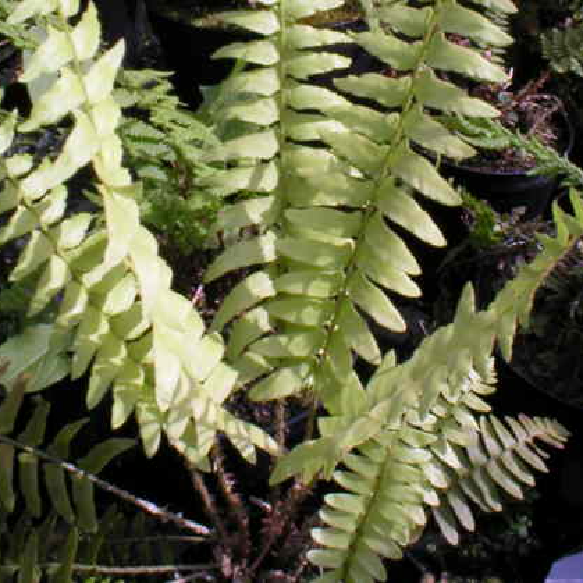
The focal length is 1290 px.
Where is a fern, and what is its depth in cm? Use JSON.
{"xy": [341, 135], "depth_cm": 76.2}
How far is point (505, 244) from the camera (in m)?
1.087
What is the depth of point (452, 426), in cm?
83.3
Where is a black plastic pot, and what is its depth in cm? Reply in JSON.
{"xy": [512, 182], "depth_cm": 118.9}
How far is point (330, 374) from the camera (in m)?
0.811
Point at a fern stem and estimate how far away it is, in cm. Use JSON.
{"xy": [233, 501], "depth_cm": 85.4}
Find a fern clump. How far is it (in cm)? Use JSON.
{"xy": [169, 160], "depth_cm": 101.2}
